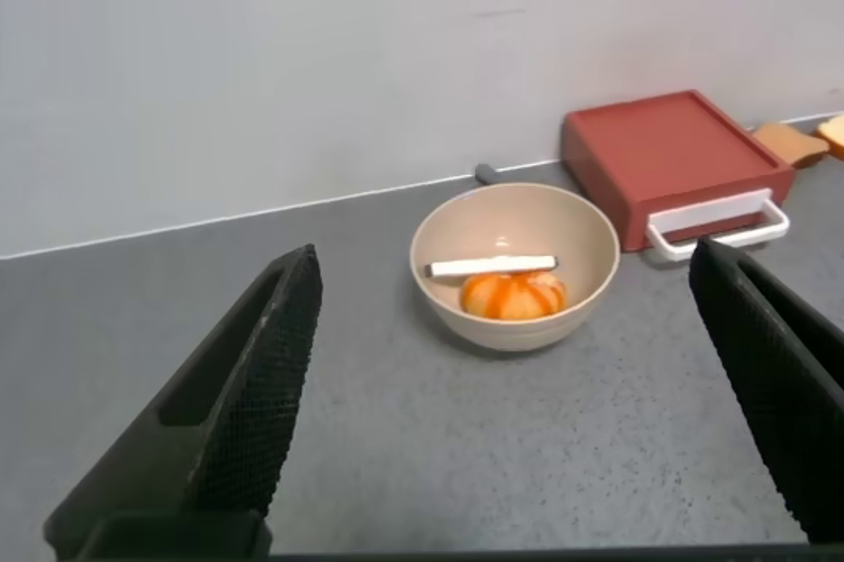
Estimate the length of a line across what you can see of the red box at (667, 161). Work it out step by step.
True size ≈ 20.7 cm
Endpoints: (583, 188), (749, 135)
Size in the image = √((749 - 583)² + (188 - 135)²) = 174 px
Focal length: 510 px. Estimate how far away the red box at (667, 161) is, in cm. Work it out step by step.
Distance = focal length × true size / size in the image = 510 × 20.7 / 174 = 60.7 cm
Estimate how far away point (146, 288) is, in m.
0.63
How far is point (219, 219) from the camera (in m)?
0.72
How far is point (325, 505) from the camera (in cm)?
42.1
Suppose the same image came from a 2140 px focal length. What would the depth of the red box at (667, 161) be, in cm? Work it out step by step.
Distance = focal length × true size / size in the image = 2140 × 20.7 / 174 = 254.6 cm
